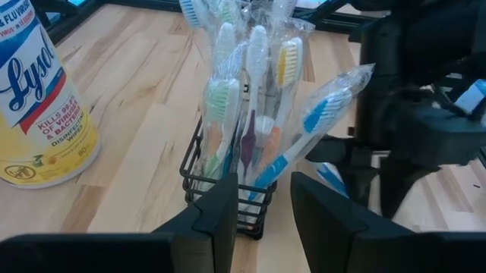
Up or down from the gripper's aim in the wrist cam: how far to the toothbrush at pixel 257,52? Reply in plain English.
=> 5.4 cm up relative to the gripper axis.
what is distance of the toothbrush at pixel 257,52 to the camera
Reply in plain English.
=> Approximately 15.2 cm.
Relative to the gripper, how far over to the left or right is the toothbrush at pixel 257,52? Reply in plain English.
=> Looks like 0.3 cm to the left.
